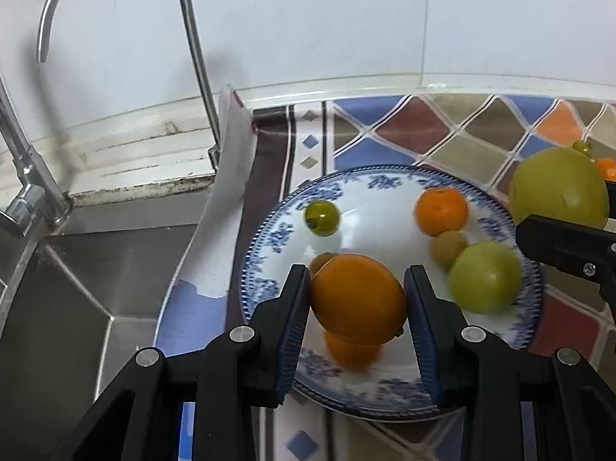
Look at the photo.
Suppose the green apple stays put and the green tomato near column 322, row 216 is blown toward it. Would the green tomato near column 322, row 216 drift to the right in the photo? Yes
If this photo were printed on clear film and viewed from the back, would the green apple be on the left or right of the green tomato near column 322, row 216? Left
